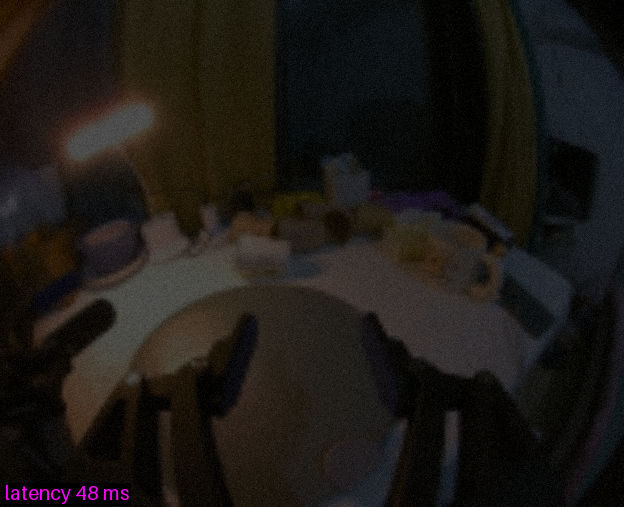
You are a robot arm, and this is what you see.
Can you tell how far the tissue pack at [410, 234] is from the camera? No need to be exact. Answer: 0.39 meters
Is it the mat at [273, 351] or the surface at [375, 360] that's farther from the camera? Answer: The mat at [273, 351]
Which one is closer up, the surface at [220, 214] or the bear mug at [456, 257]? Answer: The bear mug at [456, 257]
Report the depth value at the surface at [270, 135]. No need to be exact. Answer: 0.50 meters
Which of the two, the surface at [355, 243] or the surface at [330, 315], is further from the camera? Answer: The surface at [355, 243]
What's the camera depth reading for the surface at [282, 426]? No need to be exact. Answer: 0.17 meters
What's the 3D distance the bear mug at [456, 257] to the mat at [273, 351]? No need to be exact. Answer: 0.27 meters
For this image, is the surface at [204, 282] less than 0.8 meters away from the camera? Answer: Yes
